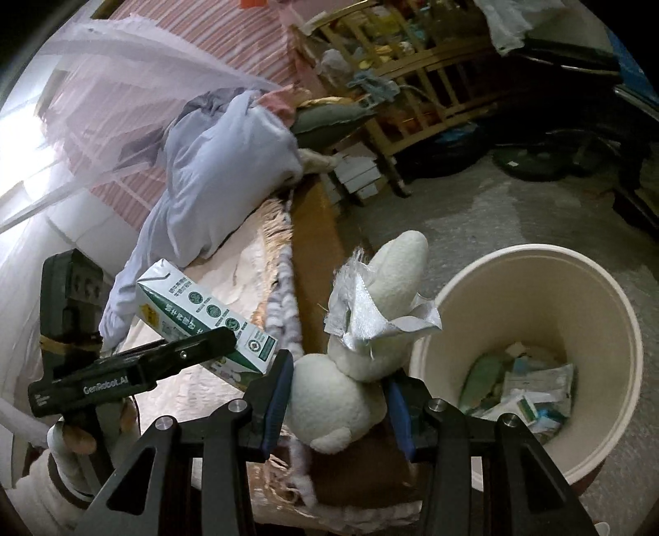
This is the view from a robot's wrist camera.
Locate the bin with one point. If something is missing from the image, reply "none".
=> column 535, row 264
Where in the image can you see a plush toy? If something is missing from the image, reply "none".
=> column 329, row 396
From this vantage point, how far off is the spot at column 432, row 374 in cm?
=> 26.3 centimeters
